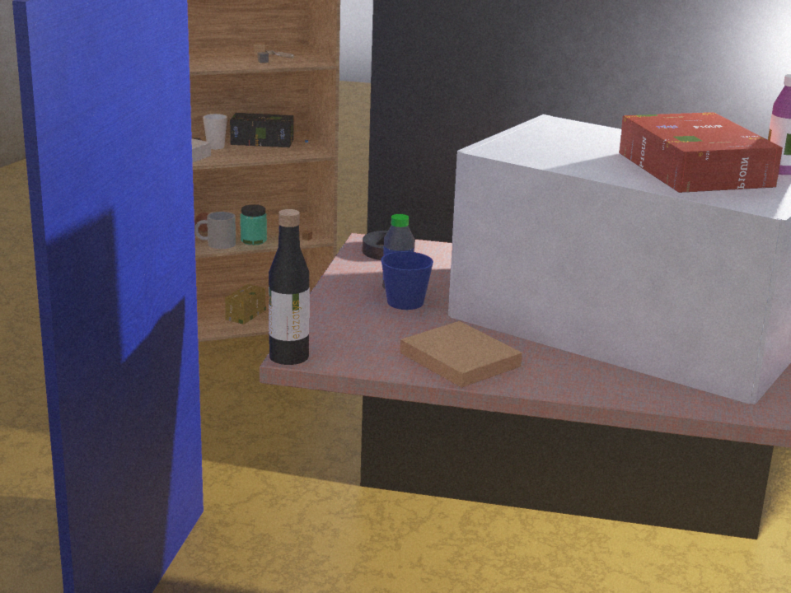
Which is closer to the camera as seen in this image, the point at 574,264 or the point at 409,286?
the point at 574,264

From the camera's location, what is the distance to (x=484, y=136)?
245.3 centimetres

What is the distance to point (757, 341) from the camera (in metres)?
1.728

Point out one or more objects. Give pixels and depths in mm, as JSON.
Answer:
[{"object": "box", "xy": [461, 353], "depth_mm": 1831}, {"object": "cup", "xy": [406, 278], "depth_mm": 2004}]

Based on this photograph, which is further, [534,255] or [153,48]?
[153,48]

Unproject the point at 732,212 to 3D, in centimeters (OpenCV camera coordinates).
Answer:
(46.6, -11.7, 169.0)

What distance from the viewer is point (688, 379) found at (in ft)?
5.930

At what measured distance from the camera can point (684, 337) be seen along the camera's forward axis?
1790 mm

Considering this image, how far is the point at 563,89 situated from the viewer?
93.96 inches

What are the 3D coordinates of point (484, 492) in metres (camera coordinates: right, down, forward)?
(0.201, 0.445, 2.766)

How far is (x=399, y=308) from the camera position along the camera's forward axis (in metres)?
2.038

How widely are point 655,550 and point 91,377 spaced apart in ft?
4.232

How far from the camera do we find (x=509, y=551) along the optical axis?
2.605 m

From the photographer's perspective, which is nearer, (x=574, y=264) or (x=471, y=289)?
(x=574, y=264)

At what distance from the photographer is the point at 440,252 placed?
2.292 m

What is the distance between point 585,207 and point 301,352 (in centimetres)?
47.4

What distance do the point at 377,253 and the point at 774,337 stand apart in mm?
762

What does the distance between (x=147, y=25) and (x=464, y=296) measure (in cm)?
72.1
